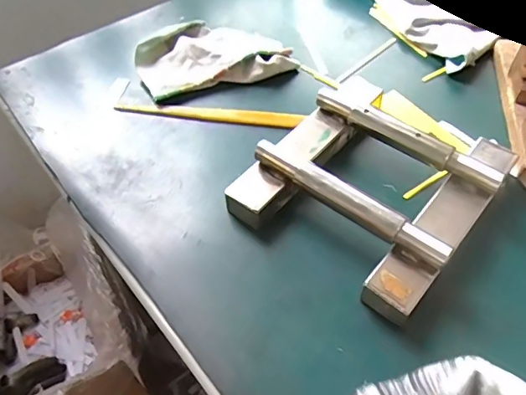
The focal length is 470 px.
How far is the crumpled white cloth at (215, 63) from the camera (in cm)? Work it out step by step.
Opposite edges: (139, 78), (291, 48)
Real size ≈ 18.1 cm
Size in the image = √((291 − 139)² + (78 − 48)²) = 155 px
Distance from the camera = focal length × real size / size in the image = 470 × 18.1 / 155 = 54.9 cm
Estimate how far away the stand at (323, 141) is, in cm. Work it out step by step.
Opposite edges: (260, 140), (446, 265)
Real size ≈ 19.7 cm
Size in the image = √((446 − 260)² + (265 − 140)²) = 224 px
Distance from the camera = focal length × real size / size in the image = 470 × 19.7 / 224 = 41.3 cm
